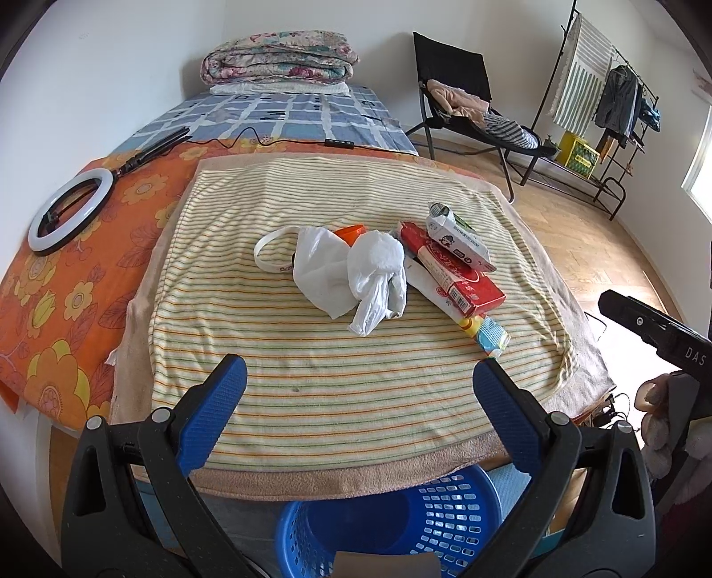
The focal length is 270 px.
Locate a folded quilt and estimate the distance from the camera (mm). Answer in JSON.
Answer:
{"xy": [280, 58], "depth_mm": 897}

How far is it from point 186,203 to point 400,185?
358 millimetres

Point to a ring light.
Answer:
(71, 214)

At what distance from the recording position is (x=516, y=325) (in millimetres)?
309

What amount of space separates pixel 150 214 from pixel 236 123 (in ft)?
1.65

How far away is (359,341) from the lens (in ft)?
0.85

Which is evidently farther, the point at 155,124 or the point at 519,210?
the point at 519,210

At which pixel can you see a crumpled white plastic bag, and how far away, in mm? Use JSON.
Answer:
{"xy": [352, 274], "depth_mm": 245}

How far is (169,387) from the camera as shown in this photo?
7.42 inches

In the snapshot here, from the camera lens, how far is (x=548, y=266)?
427 mm

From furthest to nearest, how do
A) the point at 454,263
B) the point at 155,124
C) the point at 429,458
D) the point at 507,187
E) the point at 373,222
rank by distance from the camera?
1. the point at 507,187
2. the point at 155,124
3. the point at 373,222
4. the point at 454,263
5. the point at 429,458

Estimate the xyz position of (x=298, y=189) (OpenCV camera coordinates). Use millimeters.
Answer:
(-89, -141, 400)

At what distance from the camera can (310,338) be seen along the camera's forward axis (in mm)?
252

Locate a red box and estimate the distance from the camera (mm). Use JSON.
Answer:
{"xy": [454, 274], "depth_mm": 289}

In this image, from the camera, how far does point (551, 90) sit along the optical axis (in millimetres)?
1145

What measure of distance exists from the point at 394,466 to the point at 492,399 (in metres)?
0.15

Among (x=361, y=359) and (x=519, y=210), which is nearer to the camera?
(x=361, y=359)

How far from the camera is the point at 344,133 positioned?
704mm

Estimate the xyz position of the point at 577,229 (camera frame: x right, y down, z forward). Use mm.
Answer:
(1456, -336, 1356)

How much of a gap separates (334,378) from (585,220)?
226.6 cm

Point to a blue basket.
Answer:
[392, 529]

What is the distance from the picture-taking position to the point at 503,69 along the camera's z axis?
4.122ft

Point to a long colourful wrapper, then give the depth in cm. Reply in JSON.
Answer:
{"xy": [487, 334], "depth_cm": 27.3}
